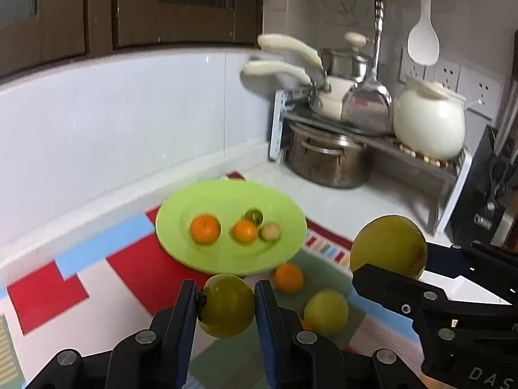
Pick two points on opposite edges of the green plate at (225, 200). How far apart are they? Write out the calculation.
True size ~ 21.8 cm
Edges: (155, 224), (305, 229)
Size in the image = sqrt((305 - 155)**2 + (229 - 224)**2) = 150 px
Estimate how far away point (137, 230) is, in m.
0.38
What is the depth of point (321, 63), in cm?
41.7
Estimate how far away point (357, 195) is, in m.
0.50
